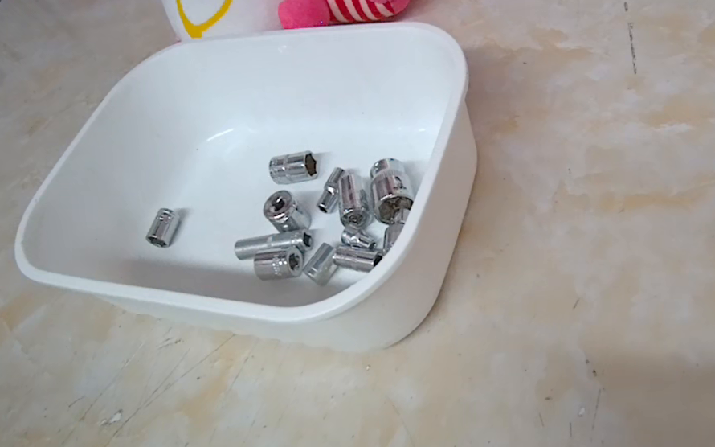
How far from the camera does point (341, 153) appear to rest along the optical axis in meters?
0.359

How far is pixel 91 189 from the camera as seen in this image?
1.225ft

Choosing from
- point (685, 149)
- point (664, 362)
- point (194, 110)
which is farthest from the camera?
point (194, 110)

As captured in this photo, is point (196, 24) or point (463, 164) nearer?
point (463, 164)

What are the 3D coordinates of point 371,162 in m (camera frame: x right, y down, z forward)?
(0.012, -0.035, 0.344)

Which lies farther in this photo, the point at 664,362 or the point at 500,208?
the point at 500,208

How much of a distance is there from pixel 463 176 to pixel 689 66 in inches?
5.94

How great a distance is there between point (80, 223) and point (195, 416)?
13.9 centimetres

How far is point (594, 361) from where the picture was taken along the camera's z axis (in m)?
0.221

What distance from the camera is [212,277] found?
0.351m

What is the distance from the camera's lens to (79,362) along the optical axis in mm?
366

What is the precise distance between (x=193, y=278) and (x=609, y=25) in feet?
0.991

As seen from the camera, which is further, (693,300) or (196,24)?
(196,24)

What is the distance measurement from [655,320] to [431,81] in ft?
0.548

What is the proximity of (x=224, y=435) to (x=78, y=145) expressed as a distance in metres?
0.193

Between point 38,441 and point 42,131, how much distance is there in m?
0.310

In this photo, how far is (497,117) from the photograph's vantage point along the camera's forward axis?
1.070ft

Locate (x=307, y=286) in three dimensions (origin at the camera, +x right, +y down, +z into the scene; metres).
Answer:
(-0.025, 0.034, 0.315)

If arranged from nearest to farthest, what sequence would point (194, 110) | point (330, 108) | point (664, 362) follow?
point (664, 362) → point (330, 108) → point (194, 110)

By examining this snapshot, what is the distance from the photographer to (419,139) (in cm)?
33.1

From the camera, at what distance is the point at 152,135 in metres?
0.403

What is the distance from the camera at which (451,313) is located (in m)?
0.266

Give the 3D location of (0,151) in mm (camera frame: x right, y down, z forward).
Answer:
(-316, -58, 570)
